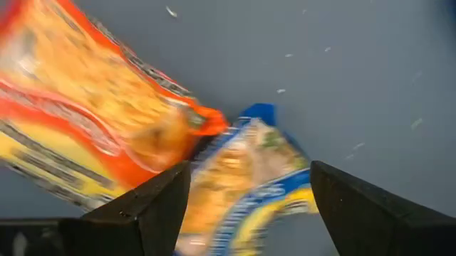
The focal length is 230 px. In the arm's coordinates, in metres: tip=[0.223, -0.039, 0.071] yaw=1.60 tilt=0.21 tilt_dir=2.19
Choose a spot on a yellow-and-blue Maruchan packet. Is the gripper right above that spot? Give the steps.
Yellow-and-blue Maruchan packet: at (249, 163)
Where the gripper would land: (236, 148)
Offset right in the image ≈ 0.008 m
Offset up in the image ≈ -0.011 m
Image right, in the arm's axes = (cos(yaw), sin(yaw)) = (cos(1.60), sin(1.60)) = (-0.029, 1.000)
Image up, in the arm's axes = (-sin(yaw), cos(yaw)) = (-1.000, -0.029)
Move = offset right × image right + offset up × image up = 0.008 × (-0.029, 1.000) + (-0.011) × (-1.000, -0.029) = (0.011, 0.008) m
Target = tip + move = (0.223, -0.039) + (0.011, 0.008) = (0.234, -0.031) m
Length of the move = √(0.011² + 0.008²) = 0.014 m
Lined up (within 0.02 m)? 0.014 < 0.02, so yes
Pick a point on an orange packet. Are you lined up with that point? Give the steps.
Orange packet: at (92, 107)
Where the gripper would land: (236, 148)
Offset right in the image ≈ -0.079 m
Offset up in the image ≈ 0.028 m
Image right, in the arm's axes = (cos(yaw), sin(yaw)) = (cos(1.60), sin(1.60)) = (-0.029, 1.000)
Image up, in the arm's axes = (-sin(yaw), cos(yaw)) = (-1.000, -0.029)
Move = offset right × image right + offset up × image up = -0.079 × (-0.029, 1.000) + 0.028 × (-1.000, -0.029) = (-0.026, -0.080) m
Target = tip + move = (0.223, -0.039) + (-0.026, -0.080) = (0.197, -0.119) m
Length of the move = √((-0.026)² + (-0.080)²) = 0.084 m
Lined up (within 0.02 m)? 0.084 ≥ 0.02, so no
